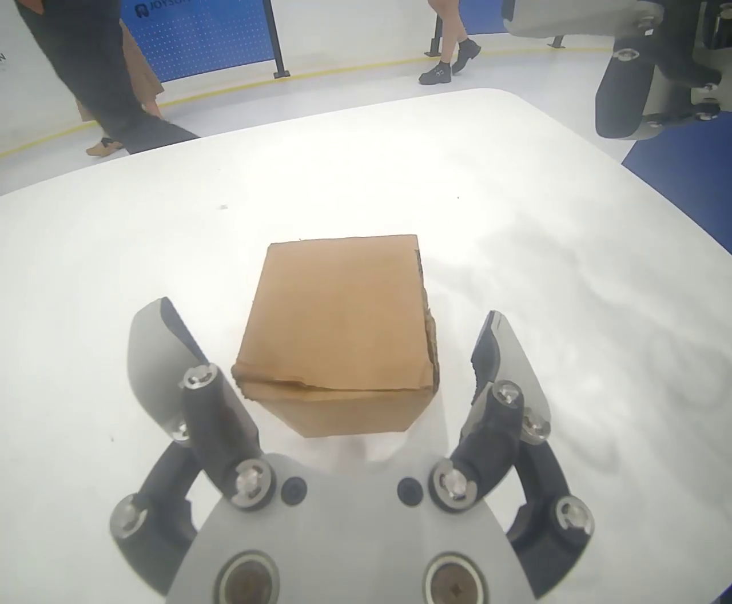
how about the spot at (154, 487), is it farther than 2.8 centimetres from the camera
Yes
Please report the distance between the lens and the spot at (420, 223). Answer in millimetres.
I'd estimate 272 millimetres.
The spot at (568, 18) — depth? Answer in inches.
Looks like 3.4 inches.
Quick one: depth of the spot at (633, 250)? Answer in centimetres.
The camera is 24.2 centimetres from the spot at (633, 250).
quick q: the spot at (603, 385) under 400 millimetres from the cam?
Yes
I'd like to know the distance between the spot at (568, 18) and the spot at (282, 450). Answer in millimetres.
Somewhere around 243 millimetres.
